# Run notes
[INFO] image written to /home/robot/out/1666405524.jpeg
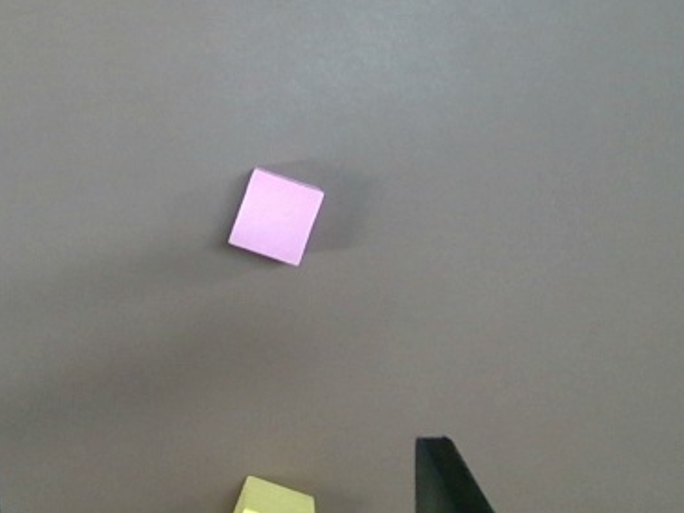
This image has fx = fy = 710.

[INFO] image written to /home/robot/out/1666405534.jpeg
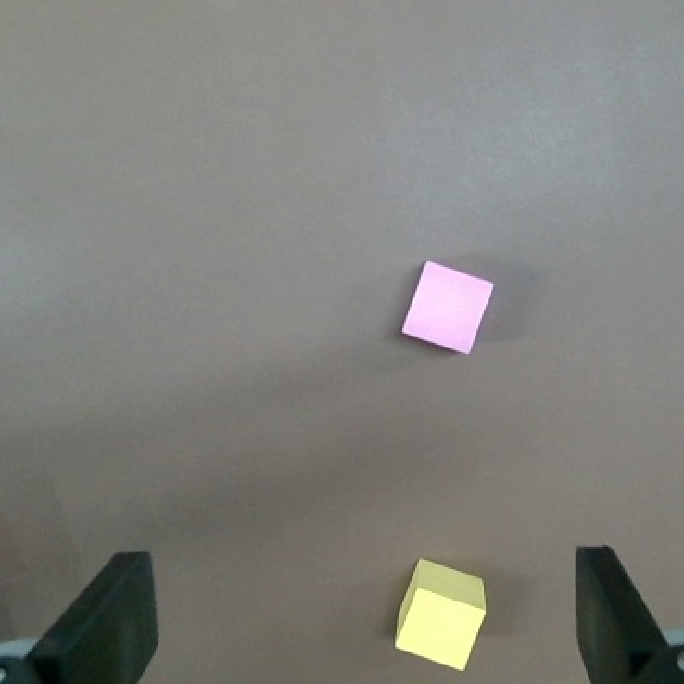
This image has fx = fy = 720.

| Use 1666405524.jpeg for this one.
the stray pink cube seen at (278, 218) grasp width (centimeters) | 6 |
